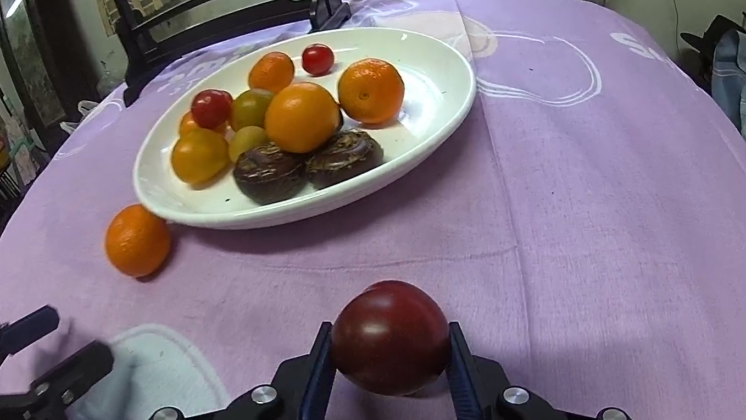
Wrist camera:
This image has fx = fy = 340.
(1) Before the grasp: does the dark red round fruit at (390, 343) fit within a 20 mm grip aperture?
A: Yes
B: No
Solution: B: No
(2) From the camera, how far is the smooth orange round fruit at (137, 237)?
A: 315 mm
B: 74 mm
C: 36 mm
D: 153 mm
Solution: D: 153 mm
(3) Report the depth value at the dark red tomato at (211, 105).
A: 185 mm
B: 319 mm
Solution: A: 185 mm
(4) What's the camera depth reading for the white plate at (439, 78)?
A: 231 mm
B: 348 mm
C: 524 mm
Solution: A: 231 mm
